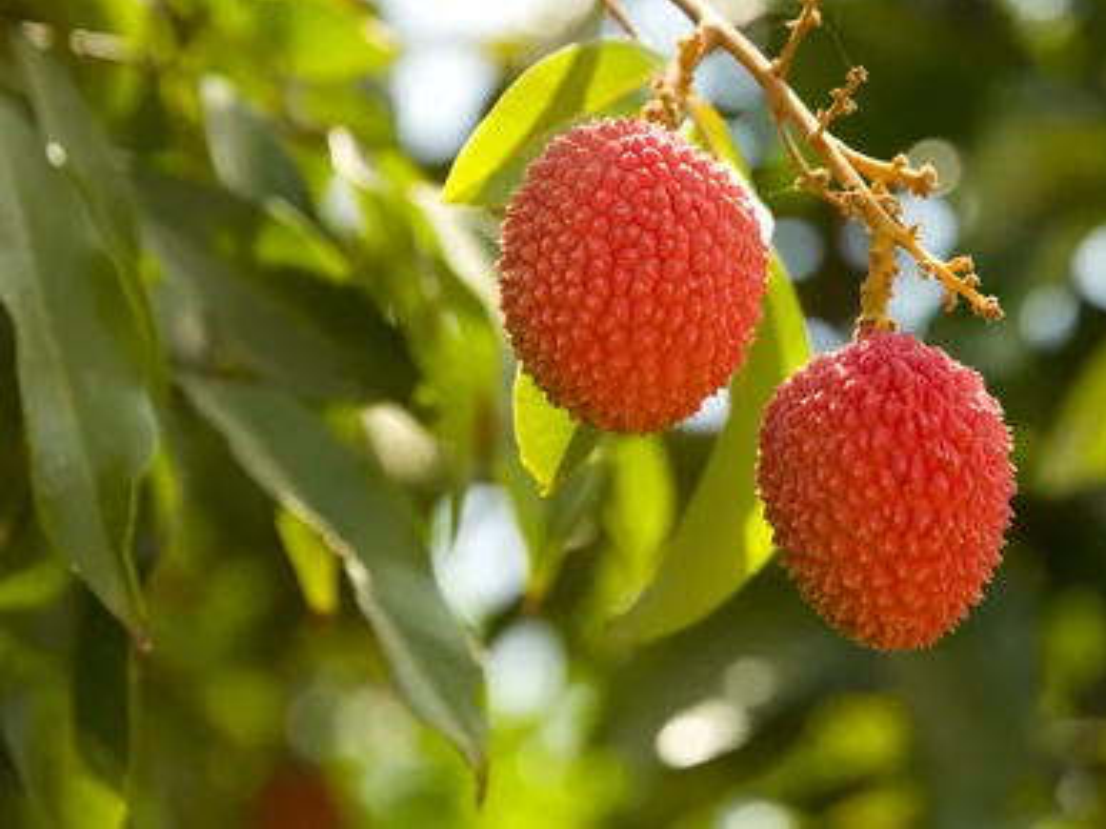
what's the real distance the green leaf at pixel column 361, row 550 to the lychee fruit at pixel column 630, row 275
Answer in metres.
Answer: 0.087
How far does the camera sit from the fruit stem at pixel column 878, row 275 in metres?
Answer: 0.374
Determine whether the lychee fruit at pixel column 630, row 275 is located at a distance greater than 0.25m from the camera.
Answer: yes
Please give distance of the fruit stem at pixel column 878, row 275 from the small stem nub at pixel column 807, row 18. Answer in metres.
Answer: 0.031
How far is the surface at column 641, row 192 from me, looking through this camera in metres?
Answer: 0.355
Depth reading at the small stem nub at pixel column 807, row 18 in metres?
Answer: 0.373
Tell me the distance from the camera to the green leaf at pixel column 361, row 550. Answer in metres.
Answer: 0.422
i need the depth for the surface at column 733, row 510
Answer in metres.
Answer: 0.401
